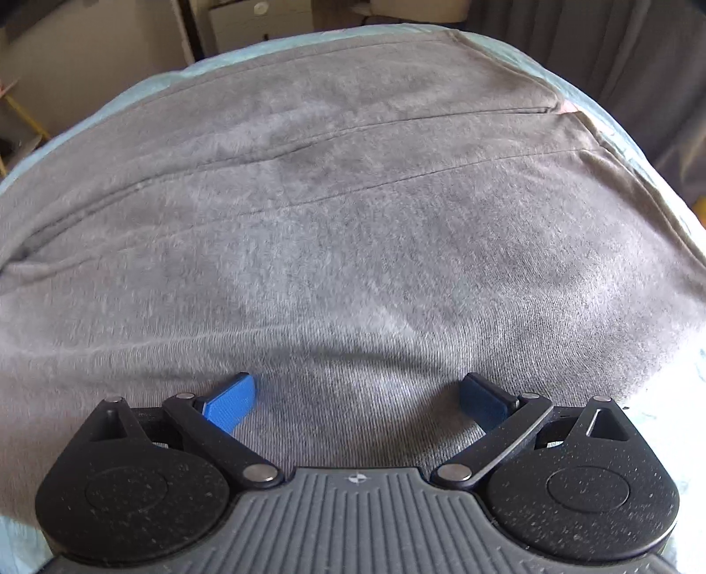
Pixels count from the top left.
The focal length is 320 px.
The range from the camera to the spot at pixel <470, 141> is 21.5 cm.
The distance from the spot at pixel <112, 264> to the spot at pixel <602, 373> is 29.2 cm.
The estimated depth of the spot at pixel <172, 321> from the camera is 15.5 cm.
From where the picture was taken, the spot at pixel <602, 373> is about 12.4 cm away.
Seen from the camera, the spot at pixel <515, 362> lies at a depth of 13.0 cm.
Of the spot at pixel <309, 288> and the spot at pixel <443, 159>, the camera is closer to the spot at pixel <309, 288>.
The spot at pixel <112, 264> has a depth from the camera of 17.4 cm.
